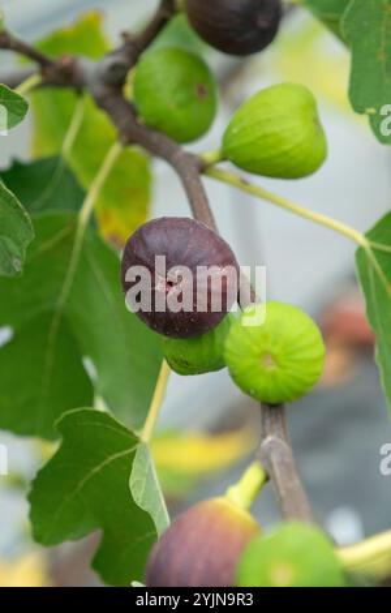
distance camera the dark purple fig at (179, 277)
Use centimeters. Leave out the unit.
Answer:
69.8
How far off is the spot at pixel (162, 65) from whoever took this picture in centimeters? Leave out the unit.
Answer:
93.6
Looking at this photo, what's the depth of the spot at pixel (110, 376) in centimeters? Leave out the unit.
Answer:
100.0
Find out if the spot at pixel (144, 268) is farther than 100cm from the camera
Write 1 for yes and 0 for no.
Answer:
0
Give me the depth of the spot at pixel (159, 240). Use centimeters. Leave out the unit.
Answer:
70.4
